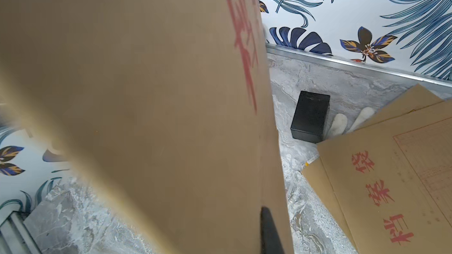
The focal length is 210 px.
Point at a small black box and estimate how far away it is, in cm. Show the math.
Position in the image: (313, 103)
Opposite edges: (305, 140), (314, 93)
Size in pixels = √((314 − 305)² + (140 − 93)²) = 48 px
True size ≈ 10.8 cm
Distance from the camera = focal length × true size ÷ size in pixels = 210 × 10.8 ÷ 48 = 47.2 cm
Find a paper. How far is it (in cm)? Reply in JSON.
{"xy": [441, 154], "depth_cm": 41.6}
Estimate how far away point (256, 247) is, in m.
0.075
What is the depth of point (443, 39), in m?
0.457
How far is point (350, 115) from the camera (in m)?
0.512
